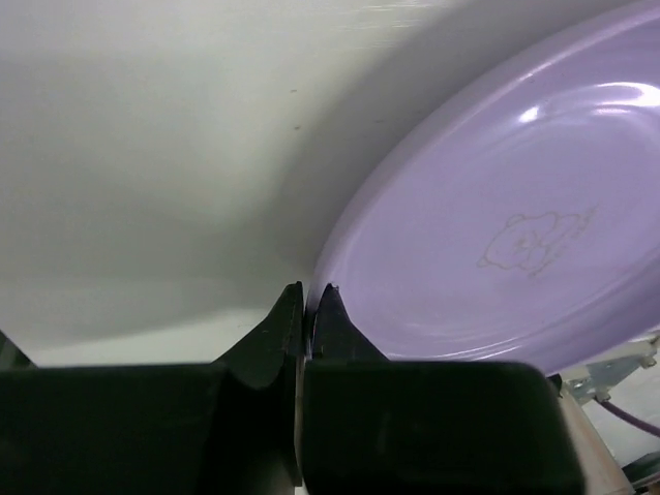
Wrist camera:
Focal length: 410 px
Estimate, in the real 3D scene, the distance from point x=496, y=17 to point x=280, y=467. I need it in cm. Reply in plain English.
Answer:
Estimated: 11.3 centimeters.
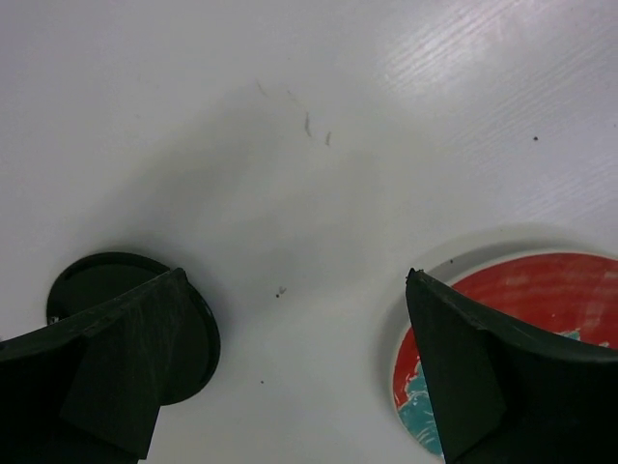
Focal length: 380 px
Estimate, in the real 3D scene, the distance from point x=279, y=101 to point x=102, y=77. I need it in cm. Reply in plain English.
Answer:
Estimated: 12.4 centimeters.
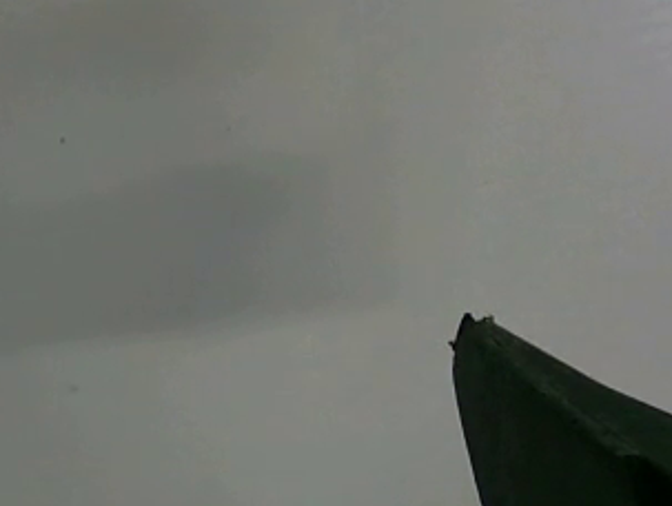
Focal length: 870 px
Estimate, in the real 3D scene, the distance from point x=249, y=69 to point x=537, y=107. I need it in cm. Reply in plain English.
Answer:
Estimated: 6.7 centimeters.
